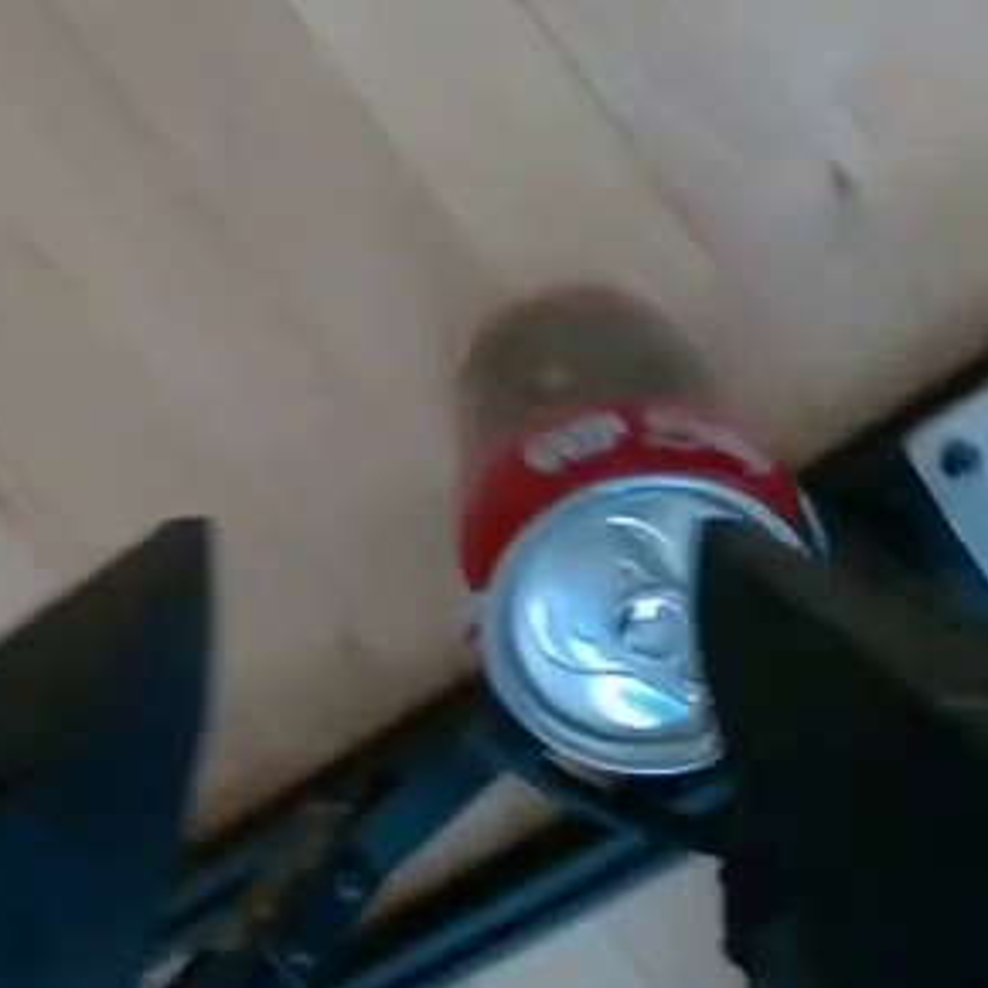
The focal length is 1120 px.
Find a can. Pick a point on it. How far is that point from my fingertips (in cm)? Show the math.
Where the fingertips would meet: pixel (467, 583), depth ≈ 10.9 cm
Can: pixel (608, 461), depth ≈ 18.0 cm
Ahead = object depth - fingertip depth = 18.0 - 10.9 = 7.1 cm
Right of the fingertips ≈ 3.0 cm
Down from the fingertips ≈ -0.8 cm
Distance = sqrt(ahead^2 + right^2 + down^2) = sqrt(7.1^2 + 3.0^2 + (-0.8)^2) = 7.7 cm
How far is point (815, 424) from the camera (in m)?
0.292
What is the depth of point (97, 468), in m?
0.316
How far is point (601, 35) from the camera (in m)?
0.270
